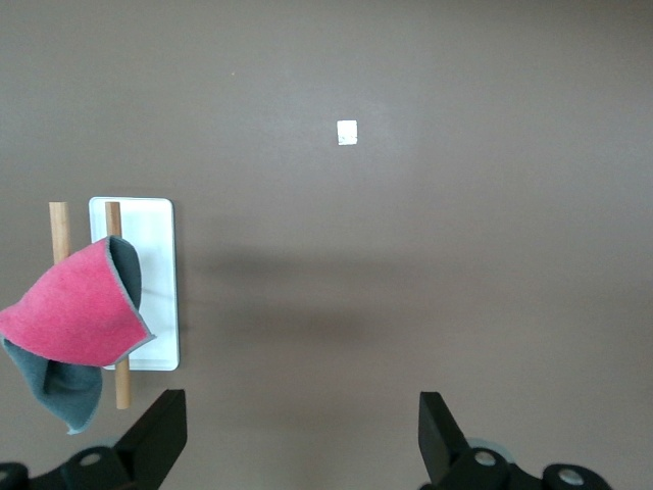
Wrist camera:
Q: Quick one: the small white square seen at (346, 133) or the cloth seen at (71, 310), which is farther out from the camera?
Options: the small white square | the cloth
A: the small white square
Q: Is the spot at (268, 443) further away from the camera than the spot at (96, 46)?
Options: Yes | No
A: Yes
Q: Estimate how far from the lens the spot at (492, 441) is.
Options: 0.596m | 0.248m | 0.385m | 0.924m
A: 0.596m
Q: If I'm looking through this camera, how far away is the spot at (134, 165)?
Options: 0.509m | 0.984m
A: 0.509m
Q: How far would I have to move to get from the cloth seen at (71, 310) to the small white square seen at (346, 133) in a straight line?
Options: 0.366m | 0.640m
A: 0.366m
